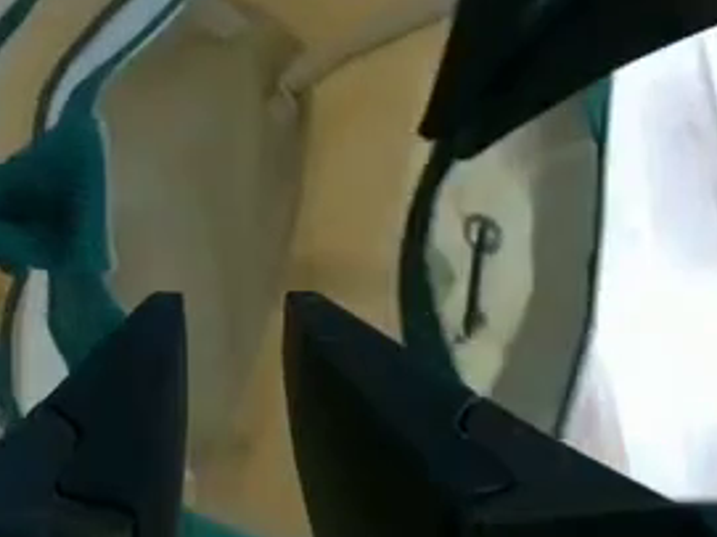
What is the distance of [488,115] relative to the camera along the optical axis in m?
0.175

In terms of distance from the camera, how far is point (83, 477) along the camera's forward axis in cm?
6.1

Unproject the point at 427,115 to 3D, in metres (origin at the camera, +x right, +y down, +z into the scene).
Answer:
(0.013, -0.031, 0.180)

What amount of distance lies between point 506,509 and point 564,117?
15.5 cm

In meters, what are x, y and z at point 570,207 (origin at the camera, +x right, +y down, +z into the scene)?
(0.047, -0.015, 0.212)

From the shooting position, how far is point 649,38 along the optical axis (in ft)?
0.495

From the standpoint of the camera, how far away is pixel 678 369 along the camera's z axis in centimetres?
41.5

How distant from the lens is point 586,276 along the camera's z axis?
0.211m

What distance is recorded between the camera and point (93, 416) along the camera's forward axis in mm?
71

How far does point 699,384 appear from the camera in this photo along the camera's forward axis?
420 mm

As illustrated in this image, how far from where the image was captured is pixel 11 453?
0.208 ft

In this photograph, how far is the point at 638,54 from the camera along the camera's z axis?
15.4 cm

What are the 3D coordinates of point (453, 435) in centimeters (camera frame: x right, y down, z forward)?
(0.7, 1.3, 7.5)
